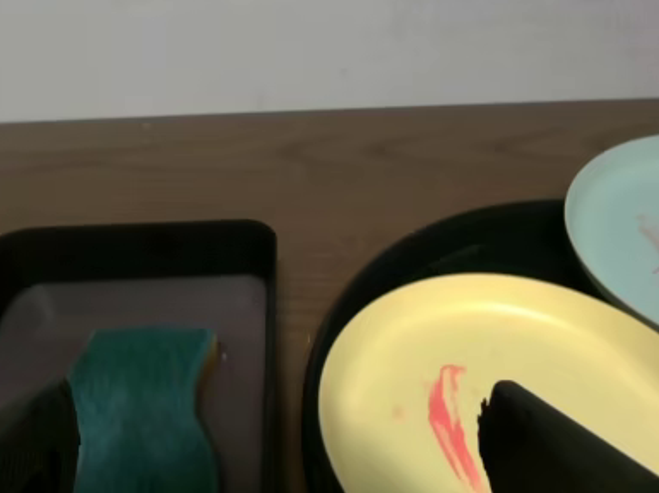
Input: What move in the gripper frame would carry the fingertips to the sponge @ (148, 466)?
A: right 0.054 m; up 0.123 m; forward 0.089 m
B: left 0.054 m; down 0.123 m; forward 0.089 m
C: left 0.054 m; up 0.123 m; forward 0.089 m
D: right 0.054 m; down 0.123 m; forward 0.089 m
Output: B
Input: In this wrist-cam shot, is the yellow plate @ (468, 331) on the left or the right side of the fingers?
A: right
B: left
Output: A
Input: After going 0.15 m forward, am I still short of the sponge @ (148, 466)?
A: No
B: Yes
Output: A
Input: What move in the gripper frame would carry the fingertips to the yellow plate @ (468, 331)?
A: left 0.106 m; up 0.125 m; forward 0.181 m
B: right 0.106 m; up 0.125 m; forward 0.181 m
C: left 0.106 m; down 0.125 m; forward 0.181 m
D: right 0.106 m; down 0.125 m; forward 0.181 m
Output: D
